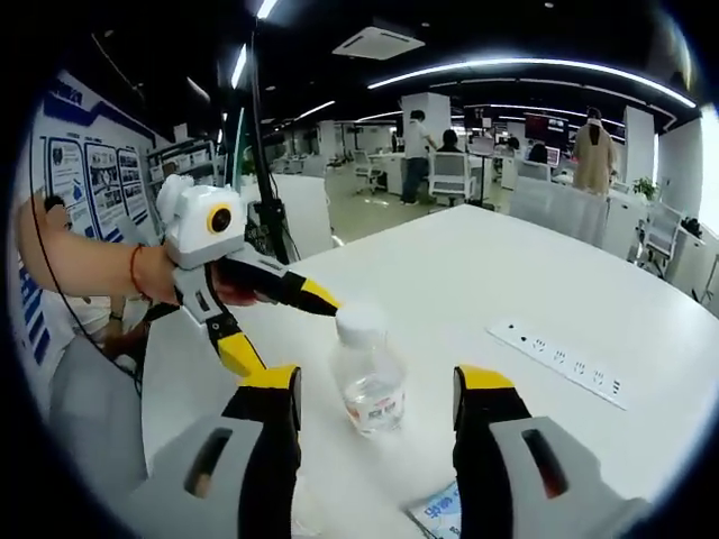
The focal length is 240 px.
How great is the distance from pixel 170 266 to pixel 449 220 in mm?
786

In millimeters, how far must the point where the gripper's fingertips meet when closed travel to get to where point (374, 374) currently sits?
31

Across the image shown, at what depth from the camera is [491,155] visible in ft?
9.626

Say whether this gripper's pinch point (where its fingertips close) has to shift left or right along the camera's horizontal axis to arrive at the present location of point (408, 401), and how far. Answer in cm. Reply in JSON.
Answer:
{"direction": "right", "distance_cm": 3.2}

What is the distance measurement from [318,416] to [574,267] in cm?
65.7

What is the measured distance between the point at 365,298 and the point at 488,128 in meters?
3.346

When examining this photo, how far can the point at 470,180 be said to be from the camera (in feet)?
8.595

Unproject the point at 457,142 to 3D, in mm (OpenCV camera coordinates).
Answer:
(1069, -1493, 2575)

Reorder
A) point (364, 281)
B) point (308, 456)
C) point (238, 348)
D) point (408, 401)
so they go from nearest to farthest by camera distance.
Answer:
1. point (238, 348)
2. point (308, 456)
3. point (408, 401)
4. point (364, 281)

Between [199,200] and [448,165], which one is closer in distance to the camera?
[199,200]

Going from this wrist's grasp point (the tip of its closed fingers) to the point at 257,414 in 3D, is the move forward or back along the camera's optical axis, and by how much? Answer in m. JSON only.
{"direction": "back", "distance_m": 0.068}

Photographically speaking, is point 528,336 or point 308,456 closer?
point 308,456

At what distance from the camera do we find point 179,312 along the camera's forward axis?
1.335 feet

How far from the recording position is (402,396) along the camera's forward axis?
173mm

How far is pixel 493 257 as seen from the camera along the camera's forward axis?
0.538m

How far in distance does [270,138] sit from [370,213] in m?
3.352

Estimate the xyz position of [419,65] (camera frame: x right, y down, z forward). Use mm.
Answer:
(882, -3669, 3261)

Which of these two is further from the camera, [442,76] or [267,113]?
[267,113]

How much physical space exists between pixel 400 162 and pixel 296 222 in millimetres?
2666

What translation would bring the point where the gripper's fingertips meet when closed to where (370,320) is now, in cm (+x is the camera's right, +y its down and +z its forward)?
(-1.3, -2.0, 1.1)

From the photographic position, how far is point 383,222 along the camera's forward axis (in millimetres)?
3108

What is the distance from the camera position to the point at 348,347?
0.471 ft

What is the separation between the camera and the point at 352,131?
16.620 feet

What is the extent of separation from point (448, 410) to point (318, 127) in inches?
231.85

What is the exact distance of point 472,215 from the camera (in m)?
0.837

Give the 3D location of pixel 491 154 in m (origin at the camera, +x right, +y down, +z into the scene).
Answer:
(1.747, -1.567, 2.919)

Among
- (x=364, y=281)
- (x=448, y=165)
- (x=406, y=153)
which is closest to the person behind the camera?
(x=364, y=281)
